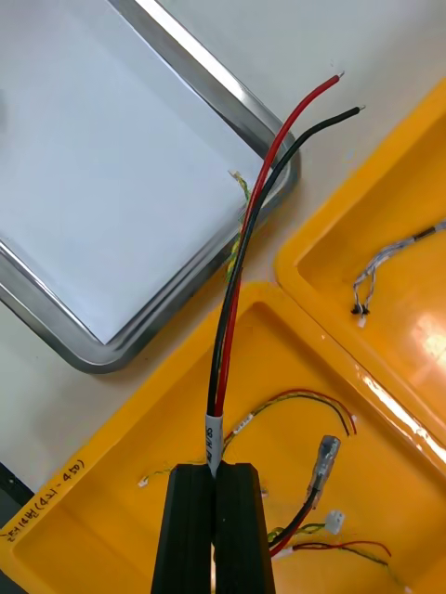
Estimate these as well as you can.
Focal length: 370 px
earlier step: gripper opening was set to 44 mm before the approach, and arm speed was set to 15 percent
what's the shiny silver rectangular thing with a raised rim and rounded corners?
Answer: it's a metal tray.
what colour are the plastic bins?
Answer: they're yellow-orange.
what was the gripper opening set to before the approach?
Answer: it was set to 44 mm.
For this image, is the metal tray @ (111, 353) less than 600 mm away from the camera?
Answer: Yep.
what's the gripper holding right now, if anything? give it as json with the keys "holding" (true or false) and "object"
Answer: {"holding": true, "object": "wire bundle"}
